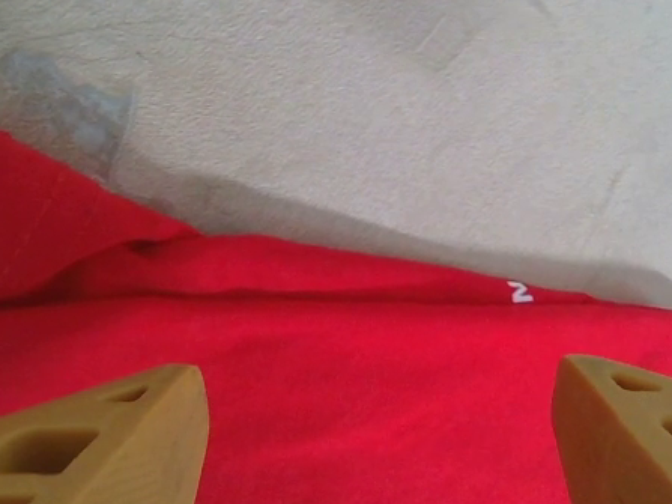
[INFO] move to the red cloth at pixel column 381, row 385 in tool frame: Right: 0 centimeters / down: 5 centimeters / forward: 4 centimeters
